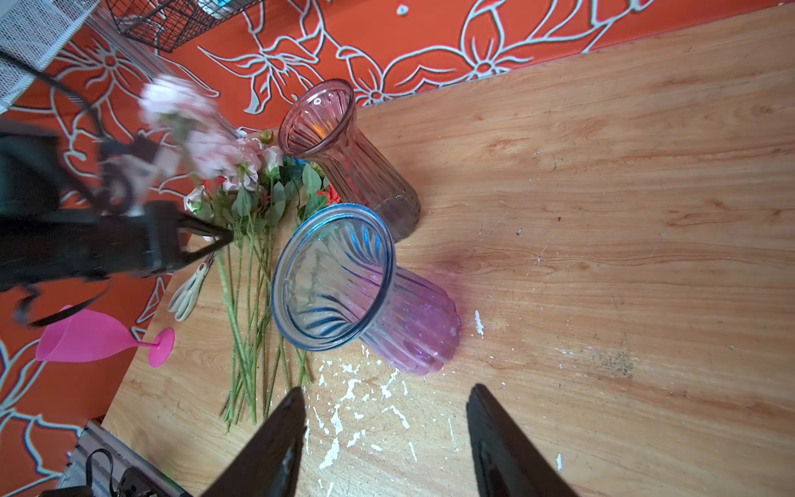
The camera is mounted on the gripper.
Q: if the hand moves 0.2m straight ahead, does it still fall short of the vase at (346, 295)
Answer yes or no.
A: No
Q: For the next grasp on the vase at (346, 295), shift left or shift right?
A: Left
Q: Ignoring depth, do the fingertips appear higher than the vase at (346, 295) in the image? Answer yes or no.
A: No
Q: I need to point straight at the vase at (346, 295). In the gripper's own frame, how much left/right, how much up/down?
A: Left: 0.033m; down: 0.059m
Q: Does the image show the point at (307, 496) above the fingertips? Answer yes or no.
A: No
